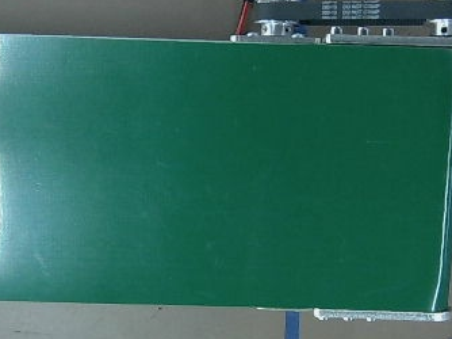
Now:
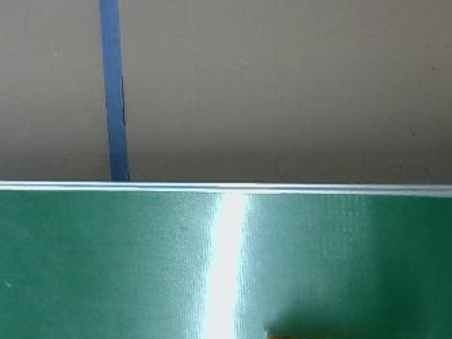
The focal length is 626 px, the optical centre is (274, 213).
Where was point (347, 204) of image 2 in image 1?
[97, 46]
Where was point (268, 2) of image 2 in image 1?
out of view
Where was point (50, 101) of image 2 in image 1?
out of view
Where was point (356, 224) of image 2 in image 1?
[103, 59]
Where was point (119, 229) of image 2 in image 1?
out of view
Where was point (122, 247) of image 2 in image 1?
out of view
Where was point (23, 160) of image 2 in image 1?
out of view
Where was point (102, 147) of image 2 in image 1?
out of view
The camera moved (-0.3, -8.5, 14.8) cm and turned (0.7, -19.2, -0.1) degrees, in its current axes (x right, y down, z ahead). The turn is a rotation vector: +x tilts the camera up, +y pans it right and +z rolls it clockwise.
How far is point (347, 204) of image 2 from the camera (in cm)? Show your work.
Same point in image 1: (97, 46)
Lens distortion: small
Without the rotation = (97, 46) rotated by (-0.7, 19.2, 0.1) degrees = (312, 60)
Shift in y = 60 - 204 = -144 px
Pixels from centre = 60 - 213 = -153 px
Depth = (focal length * move down - pixels from centre * move ahead) / shift = (626 * (-8.5) - (-153) * 14.8) / (-144) = (-5321 - (-2264.4)) / (-144) = -3056.6 / (-144) = 21.2 cm
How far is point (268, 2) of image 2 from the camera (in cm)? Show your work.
Same point in image 1: out of view, so can't triangulate
Depth by eye ≈ 27.6 cm
